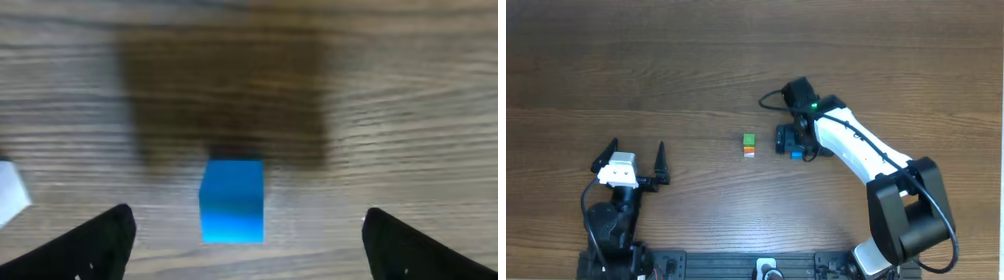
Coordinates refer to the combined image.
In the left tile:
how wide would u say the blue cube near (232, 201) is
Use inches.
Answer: 1.0
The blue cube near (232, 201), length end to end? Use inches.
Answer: 1.4
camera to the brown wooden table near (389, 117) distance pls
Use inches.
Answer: 4.3
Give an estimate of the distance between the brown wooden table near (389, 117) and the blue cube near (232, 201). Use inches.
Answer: 3.0
